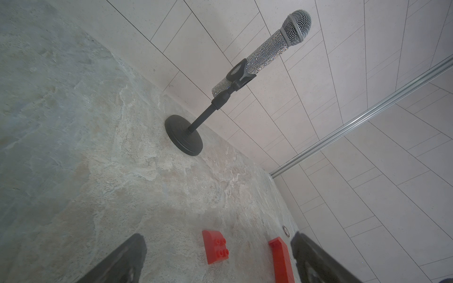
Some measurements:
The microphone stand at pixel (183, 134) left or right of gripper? left
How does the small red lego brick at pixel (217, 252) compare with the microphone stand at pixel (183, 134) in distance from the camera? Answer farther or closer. closer
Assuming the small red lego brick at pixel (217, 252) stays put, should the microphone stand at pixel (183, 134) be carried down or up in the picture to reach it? down
